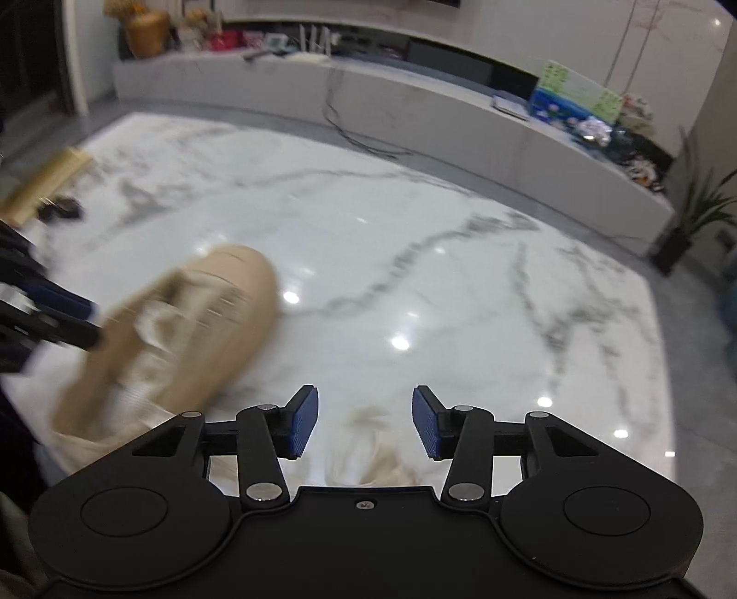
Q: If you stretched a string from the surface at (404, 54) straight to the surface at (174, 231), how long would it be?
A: Estimated: 153.7 centimetres.
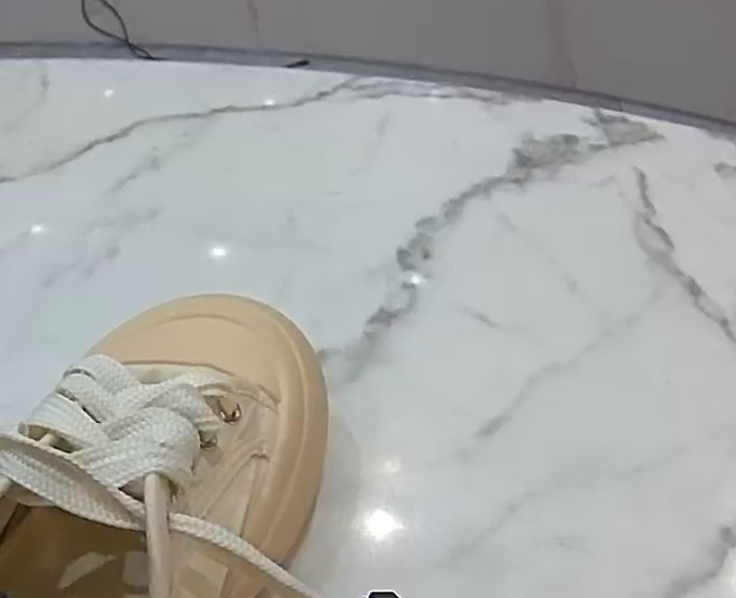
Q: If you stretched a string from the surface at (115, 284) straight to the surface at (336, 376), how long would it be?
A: Estimated: 12.6 centimetres.
